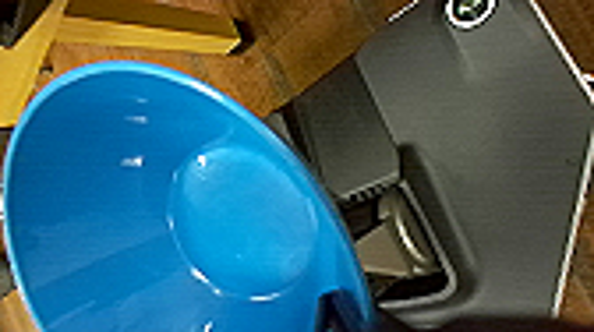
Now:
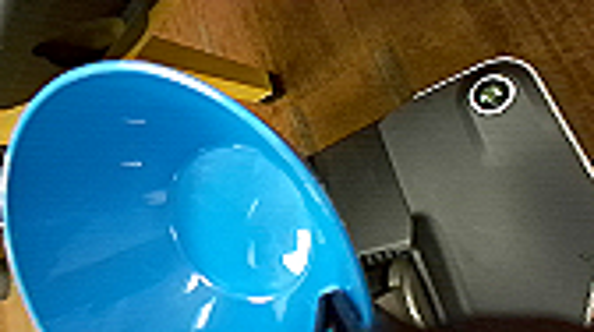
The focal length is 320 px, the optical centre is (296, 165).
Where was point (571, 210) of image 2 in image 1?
[557, 116]
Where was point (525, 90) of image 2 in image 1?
out of view
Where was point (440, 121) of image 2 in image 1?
[418, 42]
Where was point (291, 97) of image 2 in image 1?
[262, 43]
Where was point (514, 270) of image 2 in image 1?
[502, 186]
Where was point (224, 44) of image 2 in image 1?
out of view
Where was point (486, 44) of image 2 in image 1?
out of view
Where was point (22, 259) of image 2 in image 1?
on the gripper
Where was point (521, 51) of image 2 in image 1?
out of view
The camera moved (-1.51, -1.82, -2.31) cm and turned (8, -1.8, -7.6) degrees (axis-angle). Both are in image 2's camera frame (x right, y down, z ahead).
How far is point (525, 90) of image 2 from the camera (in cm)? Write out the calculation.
Match in image 1: out of view, so can't triangulate
Depth ≈ 42.2 cm
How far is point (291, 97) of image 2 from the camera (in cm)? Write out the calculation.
Match in image 1: (262, 43)
Lens distortion: small
Corrected for the turn = (262, 43) rotated by (-8, 1.8, 7.6) degrees = (286, 89)
Disparity in y = 89 - 97 = -8 px, too small to triangulate
Depth ≈ 103.9 cm
